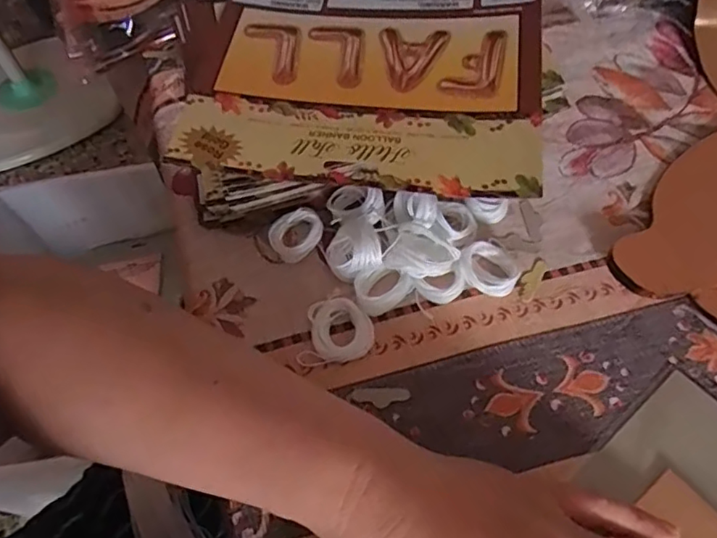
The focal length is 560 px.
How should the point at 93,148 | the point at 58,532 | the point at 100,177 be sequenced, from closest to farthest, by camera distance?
the point at 58,532
the point at 100,177
the point at 93,148

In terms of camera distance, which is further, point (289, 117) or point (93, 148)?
point (93, 148)

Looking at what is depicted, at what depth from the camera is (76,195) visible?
912 mm

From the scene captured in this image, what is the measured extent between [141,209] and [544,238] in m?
0.807

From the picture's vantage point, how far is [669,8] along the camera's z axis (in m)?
0.395

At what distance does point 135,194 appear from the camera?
3.100ft

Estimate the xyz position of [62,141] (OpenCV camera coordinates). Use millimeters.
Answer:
(-648, -278, 1251)

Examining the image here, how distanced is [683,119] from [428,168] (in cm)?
18.7

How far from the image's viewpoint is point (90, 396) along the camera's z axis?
237 mm

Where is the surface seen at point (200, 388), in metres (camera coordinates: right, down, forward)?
(-0.065, 0.049, 0.231)

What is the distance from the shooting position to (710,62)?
37.5 cm

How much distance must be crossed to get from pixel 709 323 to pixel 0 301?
0.344 m

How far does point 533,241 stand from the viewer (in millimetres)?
320

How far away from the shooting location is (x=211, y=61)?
1.092 ft

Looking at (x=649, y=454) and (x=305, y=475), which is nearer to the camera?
(x=305, y=475)

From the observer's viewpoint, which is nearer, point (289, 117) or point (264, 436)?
point (264, 436)

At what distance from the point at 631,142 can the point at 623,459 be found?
0.196 meters

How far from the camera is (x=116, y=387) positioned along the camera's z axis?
0.238 meters

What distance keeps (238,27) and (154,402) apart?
0.231 metres

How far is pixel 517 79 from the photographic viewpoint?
31.1 cm

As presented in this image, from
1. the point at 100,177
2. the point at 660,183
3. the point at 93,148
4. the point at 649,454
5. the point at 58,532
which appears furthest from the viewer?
the point at 93,148

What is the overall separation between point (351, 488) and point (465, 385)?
0.093m

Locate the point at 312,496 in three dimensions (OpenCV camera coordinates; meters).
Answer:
(-0.017, 0.086, 0.212)
